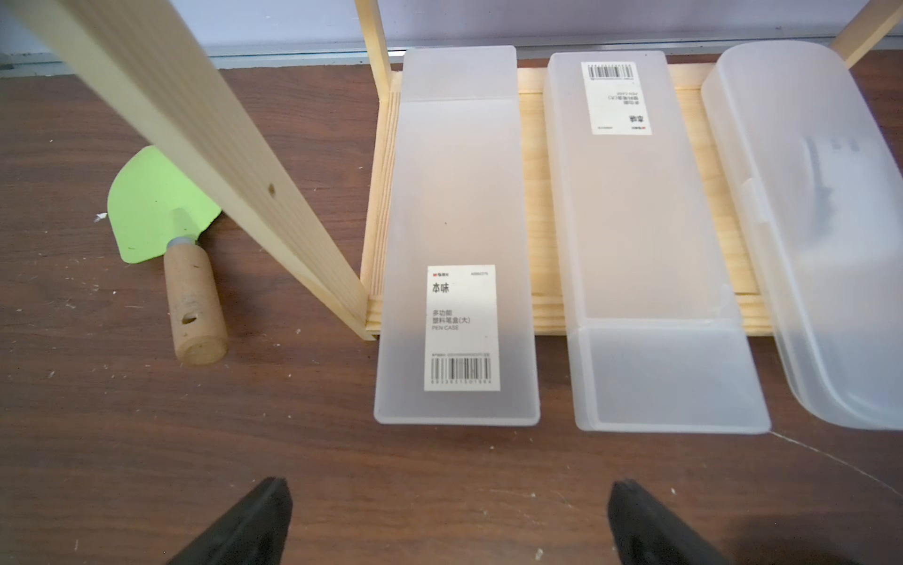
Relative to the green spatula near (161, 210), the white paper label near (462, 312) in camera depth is closer.
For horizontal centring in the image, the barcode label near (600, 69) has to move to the left.
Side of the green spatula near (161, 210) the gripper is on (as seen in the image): right
